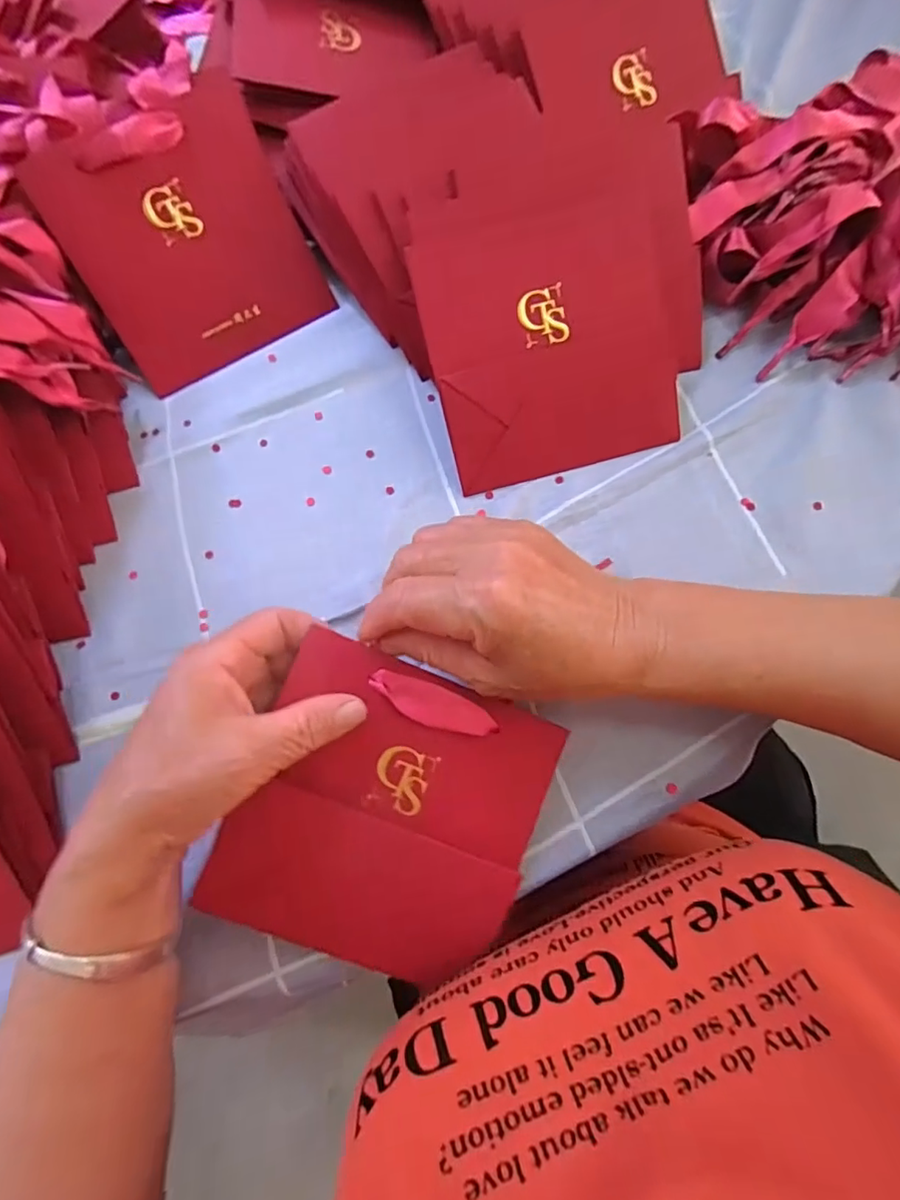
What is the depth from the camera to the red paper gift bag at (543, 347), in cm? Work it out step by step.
Opposite edges: (520, 218), (577, 469)
Physical size parallel to the image plane ≈ 15.1 cm
Size in the image = √((577 - 520)² + (469 - 218)²) = 257 px
Focal length ≈ 550 px
Depth = focal length · physical size / size in the image = 550 · 15.1 / 257 = 32.3 cm
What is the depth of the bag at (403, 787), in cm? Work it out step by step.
Opposite edges: (445, 681), (330, 957)
Physical size parallel to the image plane ≈ 14.0 cm
Size in the image = √((445 - 330)² + (957 - 681)²) = 299 px
Depth = focal length · physical size / size in the image = 550 · 14.0 / 299 = 25.8 cm
